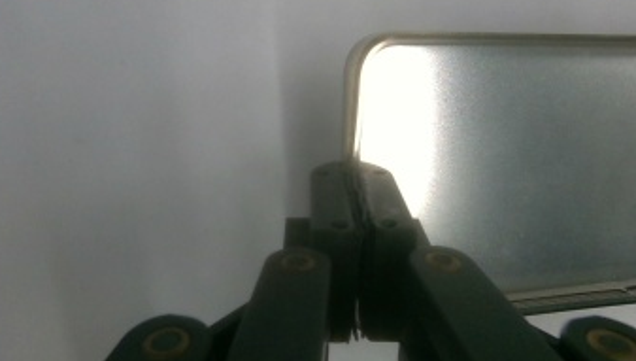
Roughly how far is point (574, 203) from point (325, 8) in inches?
4.27

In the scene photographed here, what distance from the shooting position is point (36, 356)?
130 mm

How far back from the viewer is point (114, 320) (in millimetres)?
132

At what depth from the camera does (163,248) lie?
130 millimetres

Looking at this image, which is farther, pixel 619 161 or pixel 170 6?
pixel 619 161

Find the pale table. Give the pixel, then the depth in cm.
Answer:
(99, 129), 11.9 cm

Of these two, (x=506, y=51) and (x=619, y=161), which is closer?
(x=506, y=51)

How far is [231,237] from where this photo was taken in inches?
5.25

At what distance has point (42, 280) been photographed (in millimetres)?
125

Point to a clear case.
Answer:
[535, 159]

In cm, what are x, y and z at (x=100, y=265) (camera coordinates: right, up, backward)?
(-6.8, -2.7, -12.8)

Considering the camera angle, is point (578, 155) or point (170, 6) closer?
point (170, 6)

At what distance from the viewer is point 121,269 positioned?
12.9cm

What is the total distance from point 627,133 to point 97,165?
0.566 ft

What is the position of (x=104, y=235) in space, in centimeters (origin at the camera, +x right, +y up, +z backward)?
(-6.6, -1.7, -12.6)

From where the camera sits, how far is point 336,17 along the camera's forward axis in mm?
126

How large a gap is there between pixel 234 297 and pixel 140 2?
9.6 cm

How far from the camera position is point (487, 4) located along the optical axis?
13.4 cm

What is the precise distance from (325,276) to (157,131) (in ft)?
0.263
